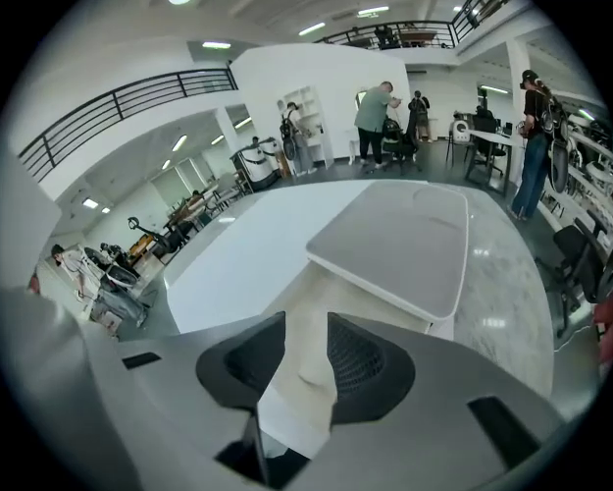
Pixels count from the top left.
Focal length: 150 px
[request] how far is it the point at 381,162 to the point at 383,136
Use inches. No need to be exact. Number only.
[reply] 19
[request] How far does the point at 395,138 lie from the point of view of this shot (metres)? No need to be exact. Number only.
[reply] 1.75
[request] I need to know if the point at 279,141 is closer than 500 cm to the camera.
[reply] yes
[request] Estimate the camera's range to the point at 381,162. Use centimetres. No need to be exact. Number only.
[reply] 221
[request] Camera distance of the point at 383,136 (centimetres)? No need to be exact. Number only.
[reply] 182
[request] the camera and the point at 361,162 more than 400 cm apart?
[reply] no
